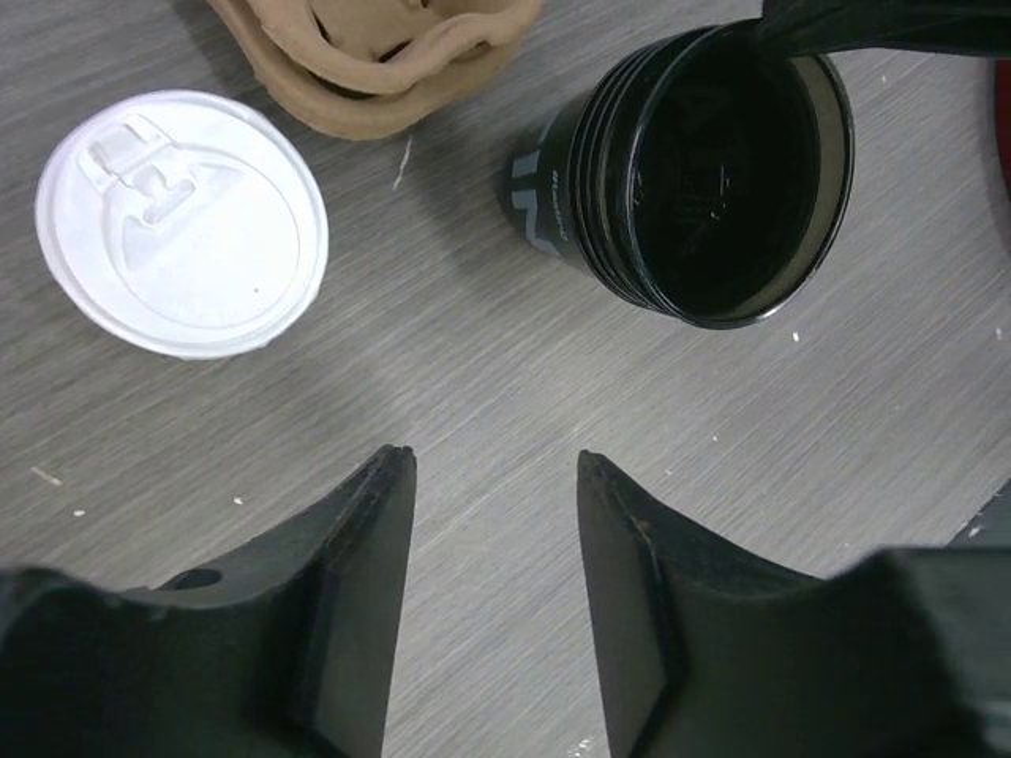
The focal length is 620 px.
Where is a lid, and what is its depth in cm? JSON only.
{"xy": [180, 213], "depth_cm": 20.4}
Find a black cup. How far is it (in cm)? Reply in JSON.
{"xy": [689, 182], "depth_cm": 23.9}
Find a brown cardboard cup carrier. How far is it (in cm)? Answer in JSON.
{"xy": [359, 70], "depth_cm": 18.6}
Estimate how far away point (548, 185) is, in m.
0.224
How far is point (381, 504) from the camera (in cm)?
10.5
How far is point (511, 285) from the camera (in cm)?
29.3
